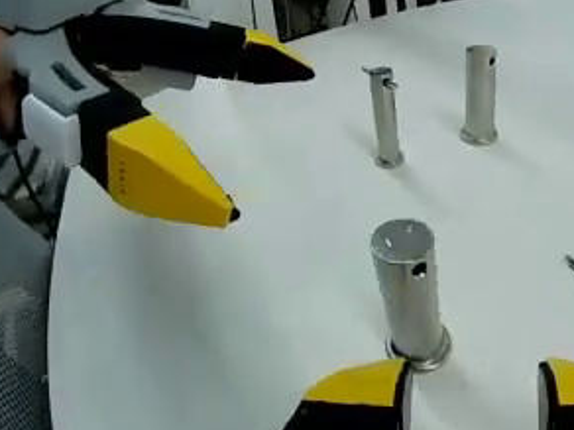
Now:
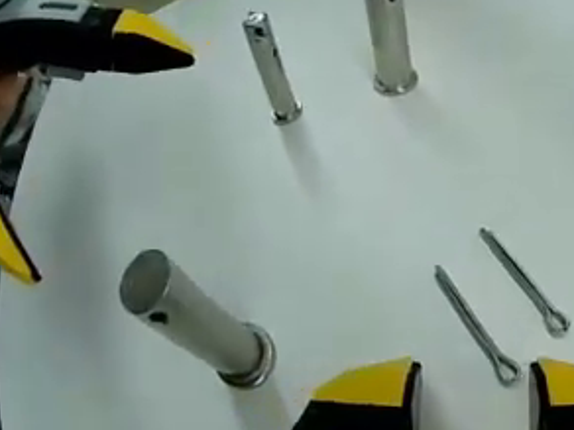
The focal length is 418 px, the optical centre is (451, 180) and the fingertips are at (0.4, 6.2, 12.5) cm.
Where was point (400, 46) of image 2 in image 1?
[489, 103]
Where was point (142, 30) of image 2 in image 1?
[275, 45]
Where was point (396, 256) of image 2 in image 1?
[528, 254]
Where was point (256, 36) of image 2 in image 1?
[381, 85]
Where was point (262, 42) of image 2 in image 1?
[385, 91]
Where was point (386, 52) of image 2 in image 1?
[478, 107]
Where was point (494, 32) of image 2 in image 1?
[539, 98]
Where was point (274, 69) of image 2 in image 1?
[389, 118]
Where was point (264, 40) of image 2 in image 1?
[387, 90]
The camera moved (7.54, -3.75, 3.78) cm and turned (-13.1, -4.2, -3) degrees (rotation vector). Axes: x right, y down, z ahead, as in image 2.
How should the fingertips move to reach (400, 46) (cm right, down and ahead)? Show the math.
Match in image 1: (489, 103)
Lens distortion: small
Corrected for the turn = (489, 103) rotated by (13.1, 4.2, 3) degrees = (531, 0)
Parallax in x = 531 - 400 = 131 px
Pixels from centre = 531 - 451 = 80 px
Depth = (focal length * move right - pixels from centre * move ahead) / parallax = (418 * 7.54 - 80 * 3.78) / 131 = (3151.72 - 302.4) / 131 = 2849.32 / 131 = 21.8 cm
Right of the camera ~ -2.8 cm
Down from the camera ~ -7.3 cm
Offset = (right, down, depth) - fingertips = (-2.8, -7.3, 21.8) - (0.4, 6.2, 12.5) = (-3.2, -13.5, 9.3) cm
Between the fingers? no
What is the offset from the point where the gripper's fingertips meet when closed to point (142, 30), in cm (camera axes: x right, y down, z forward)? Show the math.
Match in image 1: (275, 45)
Lens distortion: too large to triangulate
Depth ~ 14.8 cm
Right of the camera ~ -14.6 cm
Down from the camera ~ -7.1 cm
Offset = (right, down, depth) - fingertips = (-14.6, -7.1, 14.8) - (0.4, 6.2, 12.5) = (-15.0, -13.3, 2.3) cm
Between the fingers? no
